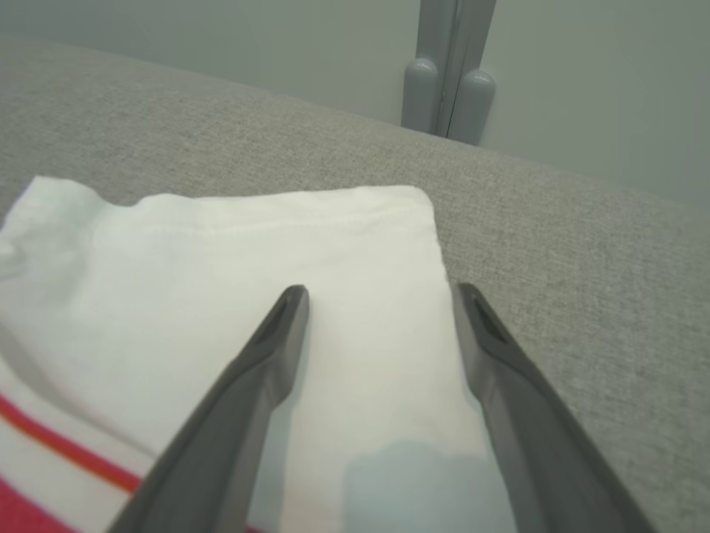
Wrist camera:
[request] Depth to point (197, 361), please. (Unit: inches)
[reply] approximately 3.8 inches
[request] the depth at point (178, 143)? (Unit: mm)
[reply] approximately 148 millimetres
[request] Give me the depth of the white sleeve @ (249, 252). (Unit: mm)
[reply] approximately 118 millimetres
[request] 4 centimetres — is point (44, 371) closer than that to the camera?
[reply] no
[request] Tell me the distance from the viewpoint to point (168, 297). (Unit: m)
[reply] approximately 0.107 metres
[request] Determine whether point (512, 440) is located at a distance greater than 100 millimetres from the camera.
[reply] no
